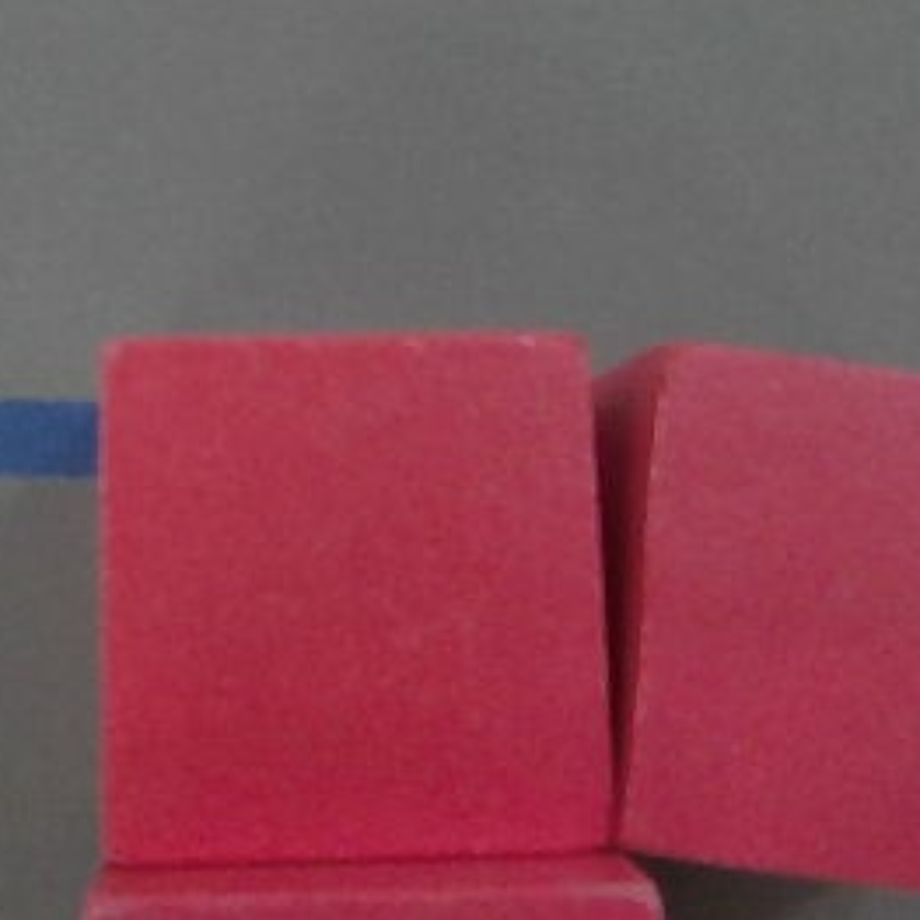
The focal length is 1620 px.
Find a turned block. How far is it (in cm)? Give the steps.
Position in the image: (876, 624)
Opposite edges: (831, 878), (899, 372)
Span in pixels = sqrt((899 - 831)^2 + (878 - 372)^2) = 511 px
Physical span ≈ 5.1 cm
Distance = focal length * physical span / span in pixels = 1620 * 5.1 / 511 = 16.2 cm
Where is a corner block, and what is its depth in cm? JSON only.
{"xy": [351, 585], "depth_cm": 16.1}
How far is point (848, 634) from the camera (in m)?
0.16
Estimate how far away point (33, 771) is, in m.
0.20
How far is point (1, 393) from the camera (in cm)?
20.9
